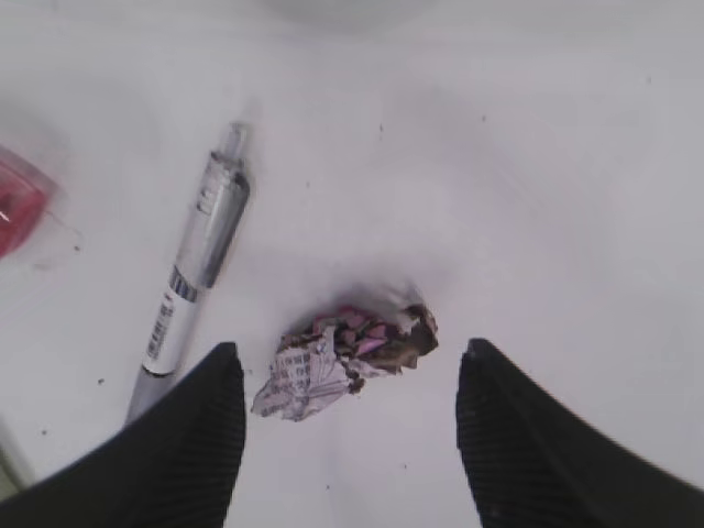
- the grey pen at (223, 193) lateral side vs the fingertips: left
- the grey pen distance along gripper axis: 7 centimetres
- Fingers up or down in cam image for the grey pen: up
